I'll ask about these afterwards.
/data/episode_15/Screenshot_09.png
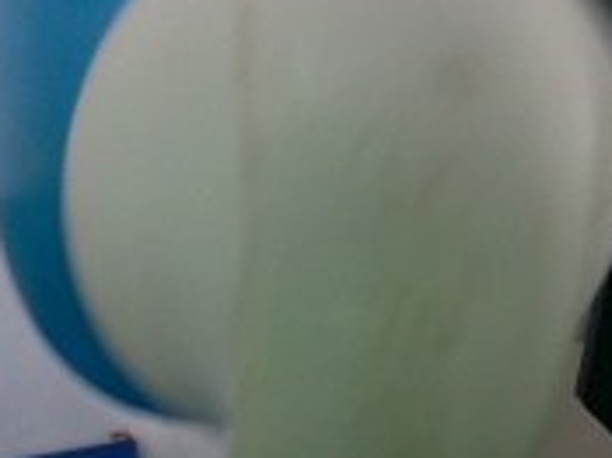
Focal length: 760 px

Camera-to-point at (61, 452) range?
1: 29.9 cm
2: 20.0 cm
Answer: 1: 29.9 cm
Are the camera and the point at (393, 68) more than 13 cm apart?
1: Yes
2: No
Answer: 2: No
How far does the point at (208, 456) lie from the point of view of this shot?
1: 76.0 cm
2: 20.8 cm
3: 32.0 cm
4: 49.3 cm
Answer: 3: 32.0 cm
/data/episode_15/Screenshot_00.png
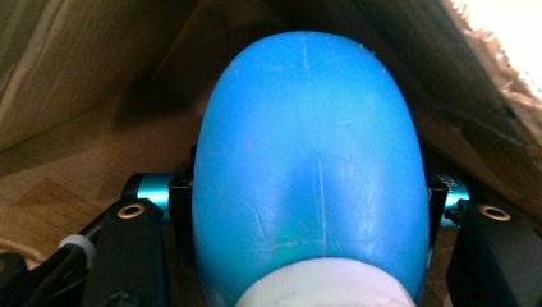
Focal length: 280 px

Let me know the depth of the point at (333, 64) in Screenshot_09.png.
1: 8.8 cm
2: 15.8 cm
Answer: 1: 8.8 cm
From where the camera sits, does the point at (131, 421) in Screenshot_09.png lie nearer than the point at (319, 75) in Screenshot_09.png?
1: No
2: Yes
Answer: 1: No
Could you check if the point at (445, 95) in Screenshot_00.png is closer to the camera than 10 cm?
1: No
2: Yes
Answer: 2: Yes
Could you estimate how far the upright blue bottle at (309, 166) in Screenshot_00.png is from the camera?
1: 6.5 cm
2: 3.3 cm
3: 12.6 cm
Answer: 1: 6.5 cm
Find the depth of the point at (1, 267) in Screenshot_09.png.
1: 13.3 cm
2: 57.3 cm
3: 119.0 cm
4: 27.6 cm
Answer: 4: 27.6 cm
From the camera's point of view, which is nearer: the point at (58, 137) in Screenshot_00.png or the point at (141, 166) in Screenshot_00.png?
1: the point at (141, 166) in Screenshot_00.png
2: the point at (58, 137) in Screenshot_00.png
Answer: 2: the point at (58, 137) in Screenshot_00.png
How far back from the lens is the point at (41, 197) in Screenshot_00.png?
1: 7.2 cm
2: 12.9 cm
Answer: 1: 7.2 cm
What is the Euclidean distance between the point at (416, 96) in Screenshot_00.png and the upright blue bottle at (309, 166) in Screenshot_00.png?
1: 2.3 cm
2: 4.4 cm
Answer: 2: 4.4 cm
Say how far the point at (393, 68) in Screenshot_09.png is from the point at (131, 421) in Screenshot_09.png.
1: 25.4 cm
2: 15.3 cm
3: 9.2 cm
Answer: 1: 25.4 cm
